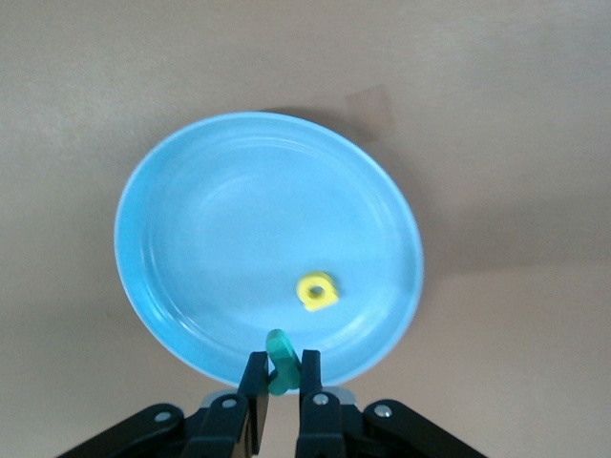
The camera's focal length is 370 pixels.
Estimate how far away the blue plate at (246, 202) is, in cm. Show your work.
Real span: about 19.3 cm
Edge pixels: (115, 248), (421, 248)
Apparent span = 421 - 115 = 306 px
Distance from the camera = focal length * real span / apparent span = 370 * 19.3 / 306 = 23.3 cm
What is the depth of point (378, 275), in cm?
24.4
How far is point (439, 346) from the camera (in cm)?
26.9
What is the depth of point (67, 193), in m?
0.26
